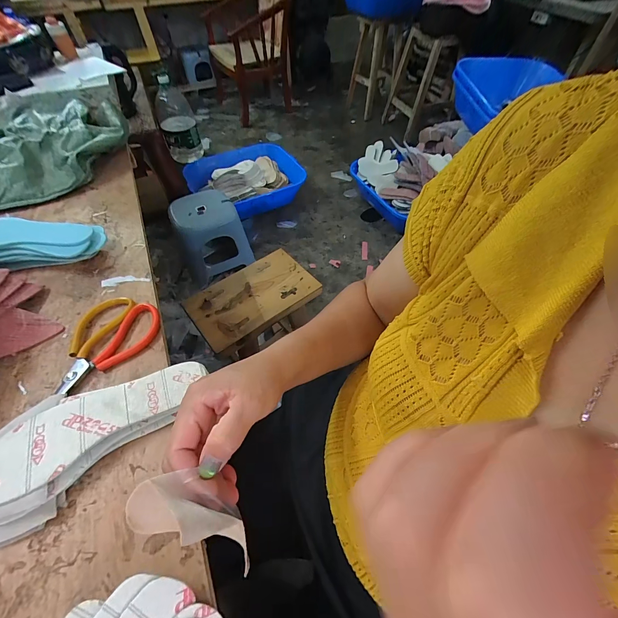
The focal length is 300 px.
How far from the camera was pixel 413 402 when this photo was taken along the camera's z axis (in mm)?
225

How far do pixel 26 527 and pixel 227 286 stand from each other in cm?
59.7

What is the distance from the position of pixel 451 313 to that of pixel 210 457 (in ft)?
0.64

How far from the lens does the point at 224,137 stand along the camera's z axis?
2316 mm

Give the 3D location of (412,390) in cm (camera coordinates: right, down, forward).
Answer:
(7.8, 6.2, 22.7)

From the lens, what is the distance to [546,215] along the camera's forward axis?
0.17m

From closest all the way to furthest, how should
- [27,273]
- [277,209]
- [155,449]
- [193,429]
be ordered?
[193,429], [155,449], [27,273], [277,209]

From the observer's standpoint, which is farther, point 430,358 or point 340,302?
point 340,302

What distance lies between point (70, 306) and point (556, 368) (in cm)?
56.4

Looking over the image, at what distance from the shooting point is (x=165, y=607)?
227 millimetres

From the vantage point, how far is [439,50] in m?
1.90

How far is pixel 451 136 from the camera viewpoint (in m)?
1.64

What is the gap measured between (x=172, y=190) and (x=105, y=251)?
1.22m

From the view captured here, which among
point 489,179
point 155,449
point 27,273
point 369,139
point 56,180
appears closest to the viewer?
point 489,179

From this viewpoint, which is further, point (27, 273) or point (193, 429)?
point (27, 273)

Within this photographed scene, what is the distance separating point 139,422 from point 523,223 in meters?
0.38

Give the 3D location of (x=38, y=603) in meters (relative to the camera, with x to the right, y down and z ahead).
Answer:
(-0.226, 0.247, 0.251)

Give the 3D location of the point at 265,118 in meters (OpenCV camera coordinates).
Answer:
(-0.355, -1.559, 2.447)

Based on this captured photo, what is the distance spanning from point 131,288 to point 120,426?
0.749ft

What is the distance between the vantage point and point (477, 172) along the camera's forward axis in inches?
8.00

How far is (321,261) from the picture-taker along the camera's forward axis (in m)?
1.49

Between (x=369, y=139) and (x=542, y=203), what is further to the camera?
(x=369, y=139)

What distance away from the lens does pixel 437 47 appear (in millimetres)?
1869
